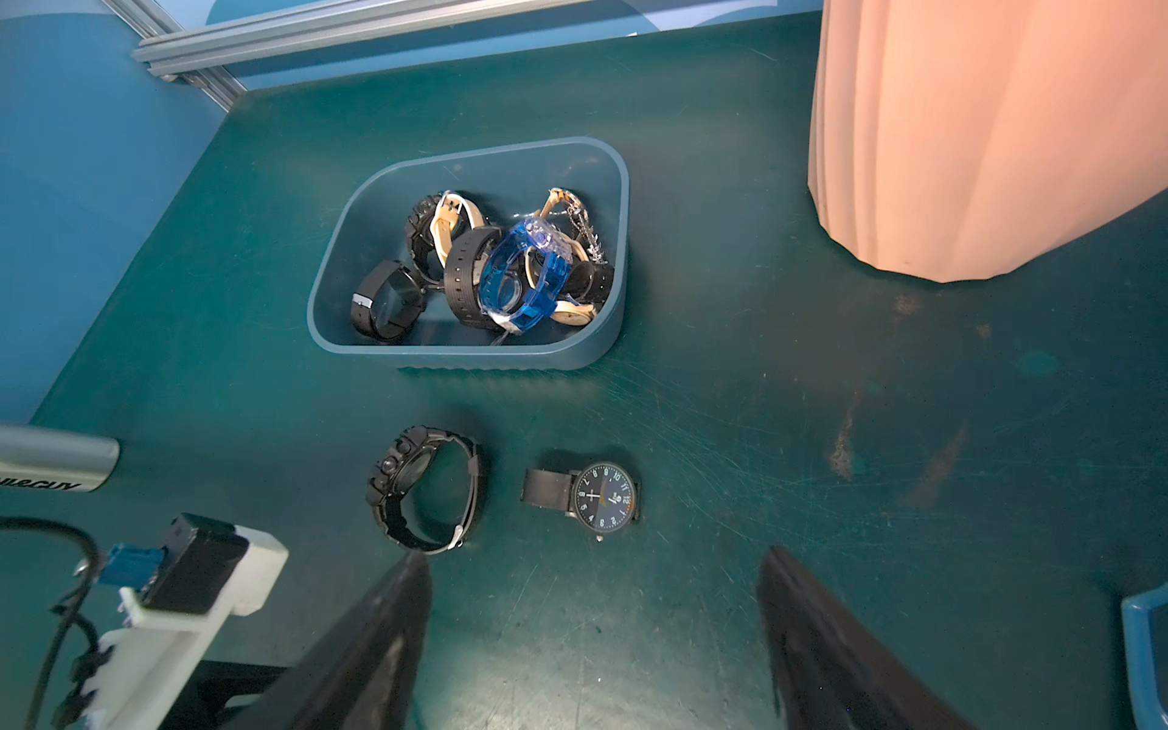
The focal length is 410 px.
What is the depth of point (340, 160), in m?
0.495
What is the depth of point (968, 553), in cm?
21.6
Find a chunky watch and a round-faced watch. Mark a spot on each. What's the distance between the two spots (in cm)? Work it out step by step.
Chunky watch: at (407, 460), depth ≈ 26.9 cm
Round-faced watch: at (594, 495), depth ≈ 25.7 cm
Gap in the image plane ≈ 12.3 cm
Depth gap = 26.9 − 25.7 = 1.2 cm
Distance = √(gap in the image plane² + depth gap²) = √(12.3² + 1.2²) = 12.4 cm
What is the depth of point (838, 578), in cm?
22.5
